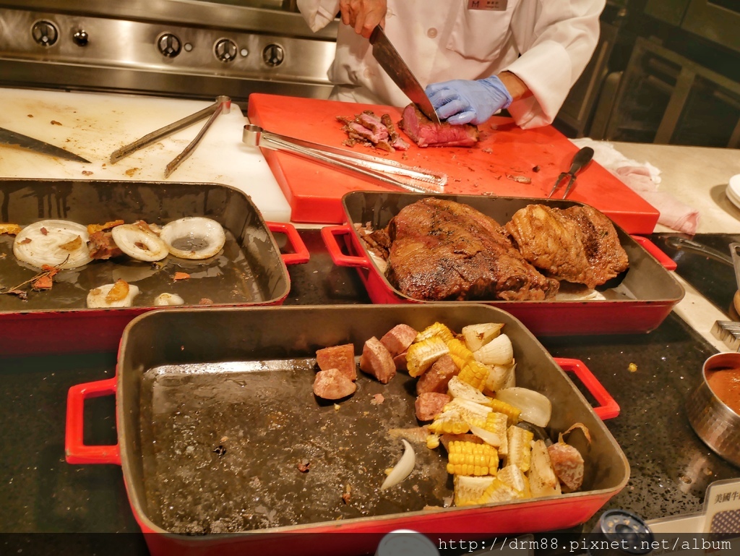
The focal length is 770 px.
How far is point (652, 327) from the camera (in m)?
0.925
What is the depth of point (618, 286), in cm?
100.2
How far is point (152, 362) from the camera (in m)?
0.746
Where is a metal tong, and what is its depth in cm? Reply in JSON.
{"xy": [348, 160], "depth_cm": 106.2}
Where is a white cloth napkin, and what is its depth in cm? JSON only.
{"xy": [643, 184], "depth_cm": 121.9}
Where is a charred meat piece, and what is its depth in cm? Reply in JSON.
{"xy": [459, 256], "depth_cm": 87.2}
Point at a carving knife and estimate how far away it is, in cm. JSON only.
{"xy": [400, 72], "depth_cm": 117.1}
